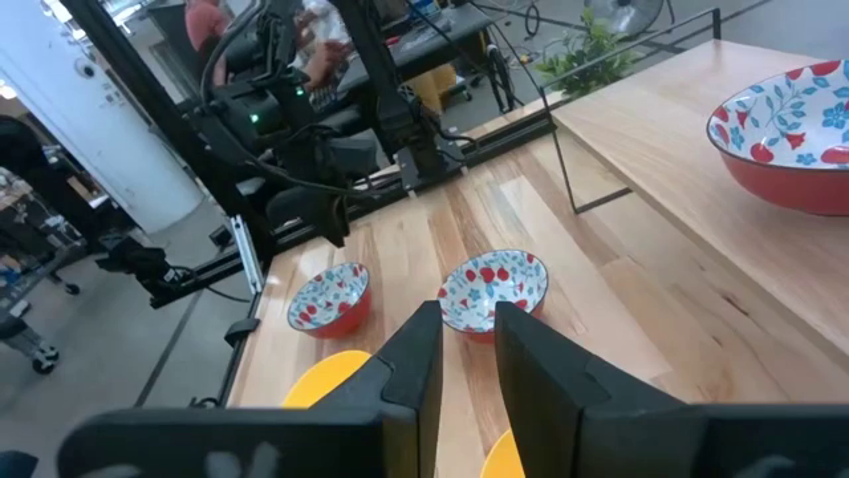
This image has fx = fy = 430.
If the end effector should aim straight at the floral bowl near x=779, y=126, what in-plane move is needed, in centimetres? Round it. Format: JSON Positive means right and down.
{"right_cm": 22, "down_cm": -3}
Along the gripper's pointing direction, would the floral bowl near x=779, y=126 lie beyond a 40cm advance? Format: JSON
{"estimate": false}
